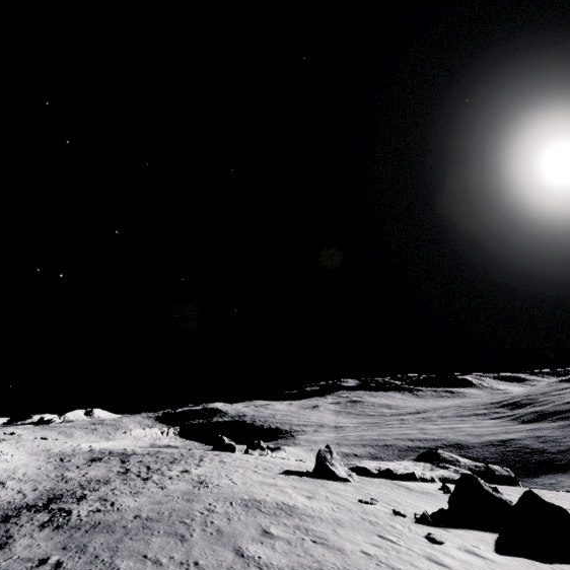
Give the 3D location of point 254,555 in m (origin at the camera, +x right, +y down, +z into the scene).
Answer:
(-1.11, 9.43, 11.08)

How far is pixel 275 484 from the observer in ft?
71.2

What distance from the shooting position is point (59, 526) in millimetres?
14641

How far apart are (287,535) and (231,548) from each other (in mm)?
2565

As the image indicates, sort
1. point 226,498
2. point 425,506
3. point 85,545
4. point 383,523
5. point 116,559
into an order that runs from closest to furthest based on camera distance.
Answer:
point 116,559 < point 85,545 < point 383,523 < point 226,498 < point 425,506

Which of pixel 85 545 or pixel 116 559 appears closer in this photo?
pixel 116 559

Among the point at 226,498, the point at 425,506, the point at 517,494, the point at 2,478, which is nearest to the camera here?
the point at 226,498

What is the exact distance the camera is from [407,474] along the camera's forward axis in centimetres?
3389

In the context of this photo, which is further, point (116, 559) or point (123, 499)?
point (123, 499)

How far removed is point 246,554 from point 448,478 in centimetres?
3448

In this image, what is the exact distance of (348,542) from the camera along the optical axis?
1278 cm

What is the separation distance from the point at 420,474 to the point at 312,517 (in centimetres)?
2581

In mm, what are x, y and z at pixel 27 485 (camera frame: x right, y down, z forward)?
(-20944, 16547, 25203)

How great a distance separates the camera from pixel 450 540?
15172 mm

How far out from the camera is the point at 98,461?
110 feet

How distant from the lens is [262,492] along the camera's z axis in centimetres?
1929

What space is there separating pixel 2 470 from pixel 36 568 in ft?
90.2

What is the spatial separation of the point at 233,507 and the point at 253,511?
1.20 m

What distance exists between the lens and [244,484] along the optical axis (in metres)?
21.0

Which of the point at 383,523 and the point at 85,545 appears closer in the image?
the point at 85,545

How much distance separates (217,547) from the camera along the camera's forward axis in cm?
1168

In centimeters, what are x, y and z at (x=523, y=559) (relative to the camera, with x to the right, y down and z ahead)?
(1007, 1181, 1426)

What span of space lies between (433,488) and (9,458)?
4341cm
